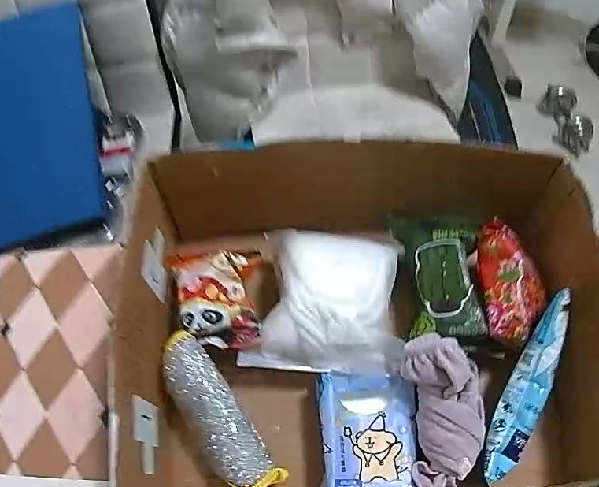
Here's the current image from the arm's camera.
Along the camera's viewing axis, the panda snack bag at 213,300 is 12.9in out.
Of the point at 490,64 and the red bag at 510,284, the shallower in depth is the red bag at 510,284.
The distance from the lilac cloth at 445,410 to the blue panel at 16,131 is 30.0in.
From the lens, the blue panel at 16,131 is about 27.6in away.
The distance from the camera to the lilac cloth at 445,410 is 11.3in.
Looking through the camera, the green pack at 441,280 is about 13.4in away.
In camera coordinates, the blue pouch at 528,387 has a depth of 11.7in.
